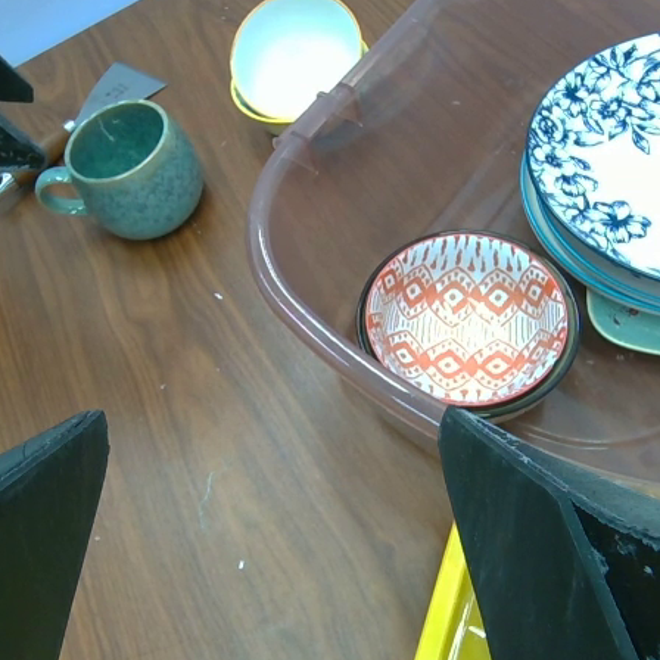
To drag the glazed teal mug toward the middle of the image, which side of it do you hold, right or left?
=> right
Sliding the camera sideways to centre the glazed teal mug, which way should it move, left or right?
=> left
